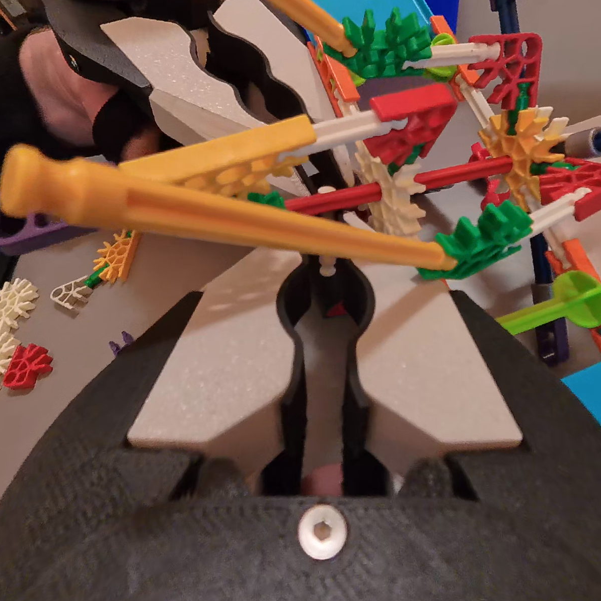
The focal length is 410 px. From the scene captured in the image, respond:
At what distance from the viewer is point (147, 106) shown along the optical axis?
0.135 metres

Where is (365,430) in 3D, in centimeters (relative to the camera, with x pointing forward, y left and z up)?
(7.6, -1.2, -2.2)

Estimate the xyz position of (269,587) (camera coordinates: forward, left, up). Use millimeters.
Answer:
(50, 3, -31)

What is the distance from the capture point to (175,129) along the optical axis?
5.28 inches

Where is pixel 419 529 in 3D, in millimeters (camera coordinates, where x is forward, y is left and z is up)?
(53, -15, -27)

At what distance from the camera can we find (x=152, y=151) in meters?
0.168

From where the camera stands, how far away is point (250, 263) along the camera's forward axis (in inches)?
4.12

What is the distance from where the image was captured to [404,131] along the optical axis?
0.096m

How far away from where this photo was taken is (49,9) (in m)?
0.142

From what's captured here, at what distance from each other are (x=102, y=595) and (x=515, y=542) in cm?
4.7

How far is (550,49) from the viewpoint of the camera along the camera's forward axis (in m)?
0.238

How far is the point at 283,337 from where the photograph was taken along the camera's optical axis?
0.084 metres

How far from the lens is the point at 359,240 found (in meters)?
0.077
